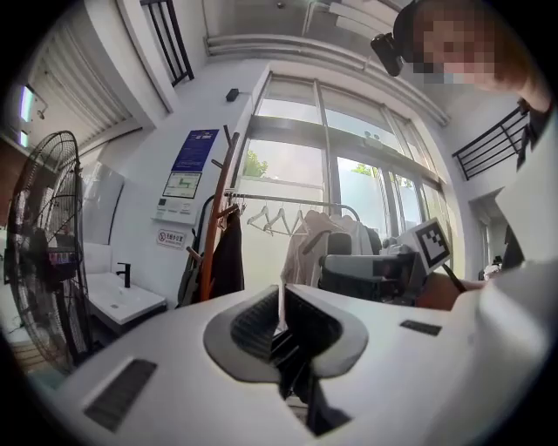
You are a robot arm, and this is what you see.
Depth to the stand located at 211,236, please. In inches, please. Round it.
approx. 17 inches

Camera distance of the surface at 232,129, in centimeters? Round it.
approx. 96 centimeters

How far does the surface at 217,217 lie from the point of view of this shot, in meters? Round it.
approx. 0.45 meters

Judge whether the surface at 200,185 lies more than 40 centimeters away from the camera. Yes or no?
yes

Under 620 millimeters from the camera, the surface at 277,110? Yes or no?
no

